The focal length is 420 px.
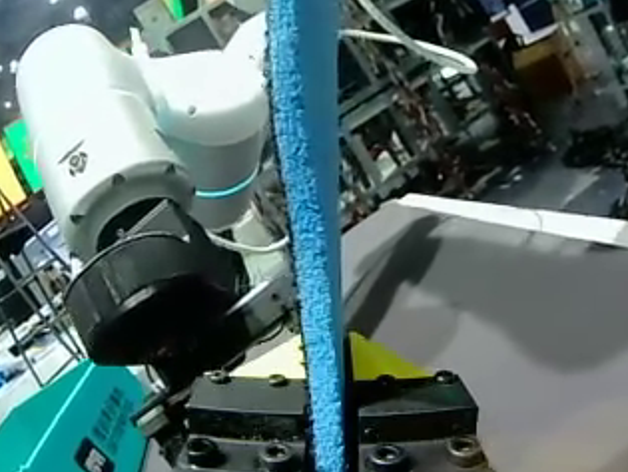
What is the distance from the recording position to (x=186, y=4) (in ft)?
19.459

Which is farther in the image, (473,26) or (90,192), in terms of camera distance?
(473,26)

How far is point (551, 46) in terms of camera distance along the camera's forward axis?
9.746 feet

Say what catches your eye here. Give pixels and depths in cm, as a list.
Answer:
- insole (306,162): 6.6 cm

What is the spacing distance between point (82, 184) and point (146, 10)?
716.8cm

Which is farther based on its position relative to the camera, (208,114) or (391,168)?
(391,168)

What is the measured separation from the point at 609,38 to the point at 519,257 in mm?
1916

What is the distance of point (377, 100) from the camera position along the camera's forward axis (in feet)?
7.588

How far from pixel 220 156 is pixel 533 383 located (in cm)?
30.4

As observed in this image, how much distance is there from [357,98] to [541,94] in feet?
6.794

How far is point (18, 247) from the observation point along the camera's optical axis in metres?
2.385

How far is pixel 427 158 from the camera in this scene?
2607mm

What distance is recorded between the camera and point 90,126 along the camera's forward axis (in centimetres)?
22.7

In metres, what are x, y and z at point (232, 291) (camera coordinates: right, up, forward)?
(-0.041, -0.028, 0.206)

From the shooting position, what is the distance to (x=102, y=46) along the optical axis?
272 millimetres

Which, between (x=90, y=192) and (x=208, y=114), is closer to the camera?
(x=90, y=192)

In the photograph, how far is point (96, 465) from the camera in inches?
16.51

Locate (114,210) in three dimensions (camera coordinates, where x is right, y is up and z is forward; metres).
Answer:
(-0.113, 0.012, 0.221)
